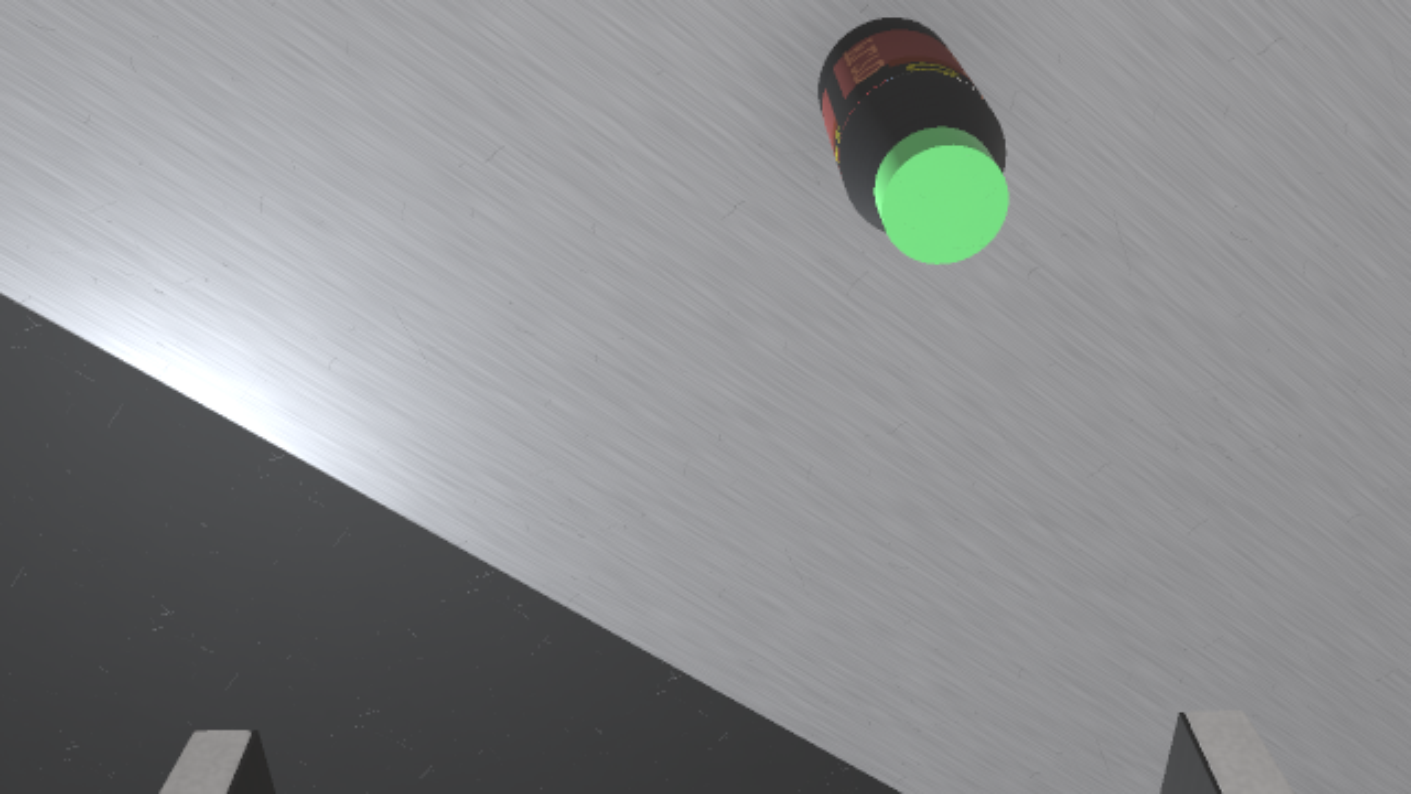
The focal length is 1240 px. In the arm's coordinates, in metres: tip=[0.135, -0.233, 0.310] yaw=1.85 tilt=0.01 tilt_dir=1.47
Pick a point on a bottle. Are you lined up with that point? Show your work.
Bottle: at (913, 140)
Spot straight below the gripper: (696, 80)
Offset right in the image ≈ 0.051 m
Offset up in the image ≈ 0.010 m (as if seen from straight overhead; perspective puts the point's pixel below the landing spot)
Image right, in the arm's axes = (cos(yaw), sin(yaw)) = (cos(1.85), sin(1.85)) = (-0.276, 0.961)
Image up, in the arm's axes = (-sin(yaw), cos(yaw)) = (-0.961, -0.276)
Move = offset right * image right + offset up * image up = 0.051 * (-0.276, 0.961) + 0.010 * (-0.961, -0.276) = (-0.024, 0.046) m
Target = tip + move = (0.135, -0.233) + (-0.024, 0.046) = (0.111, -0.187) m
Length of the move = sqrt((-0.024)^2 + 0.046^2) = 0.052 m
Lined up (within 0.02 m)? 0.052 >= 0.02, so no
